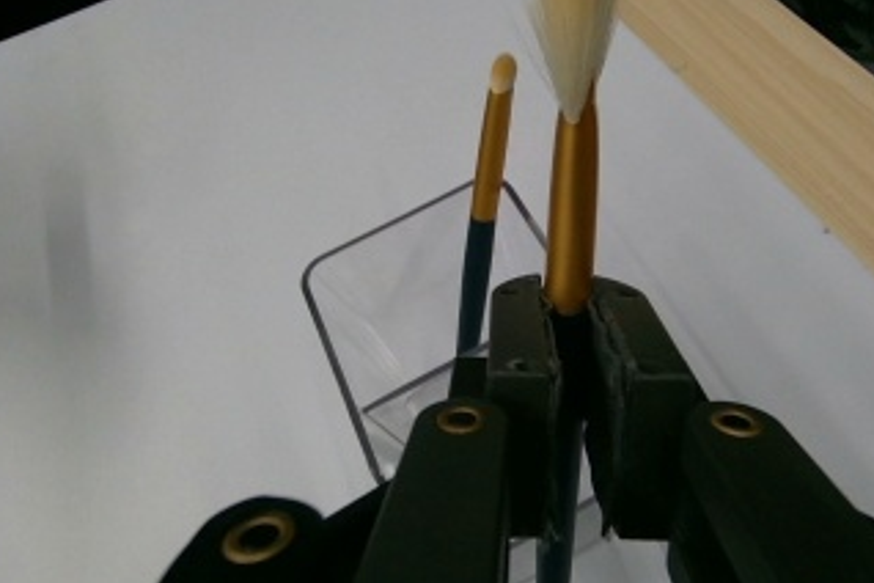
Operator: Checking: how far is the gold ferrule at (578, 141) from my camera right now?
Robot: 8.9 centimeters
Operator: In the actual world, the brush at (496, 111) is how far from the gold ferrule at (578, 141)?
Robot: 6.3 centimeters
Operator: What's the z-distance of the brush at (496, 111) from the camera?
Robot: 14.7 centimeters
